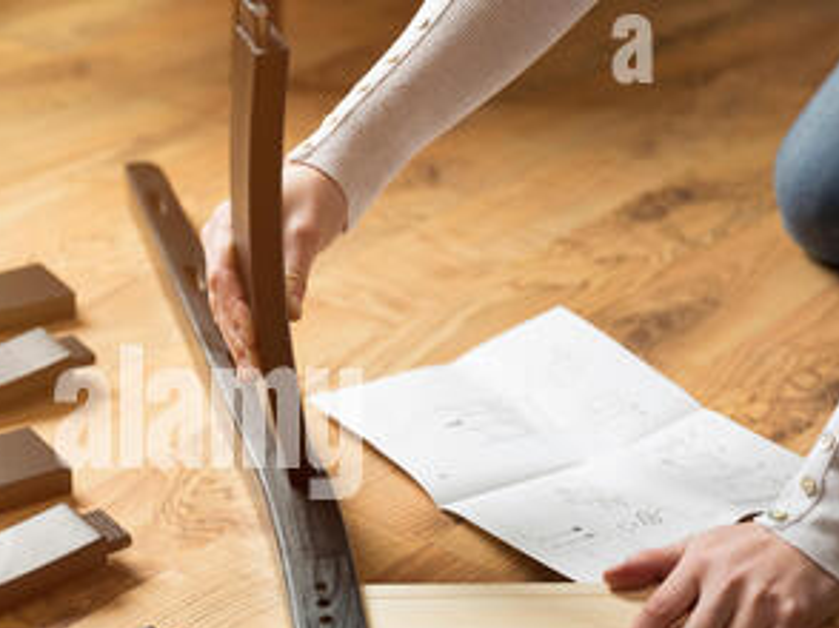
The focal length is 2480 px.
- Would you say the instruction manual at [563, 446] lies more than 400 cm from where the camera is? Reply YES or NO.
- NO
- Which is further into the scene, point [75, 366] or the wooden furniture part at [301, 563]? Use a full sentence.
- Of point [75, 366] and the wooden furniture part at [301, 563], the more distant from the viewpoint is point [75, 366].
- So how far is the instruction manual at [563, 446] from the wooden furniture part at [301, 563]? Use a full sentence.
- The direct distance between the instruction manual at [563, 446] and the wooden furniture part at [301, 563] works out to 28 cm.
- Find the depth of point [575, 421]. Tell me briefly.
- Point [575, 421] has a depth from the camera of 190 cm.
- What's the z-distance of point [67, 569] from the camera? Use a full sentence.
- From where the picture was taken, point [67, 569] is about 174 cm away.
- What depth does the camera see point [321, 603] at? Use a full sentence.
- The estimated depth of point [321, 603] from the camera is 166 cm.
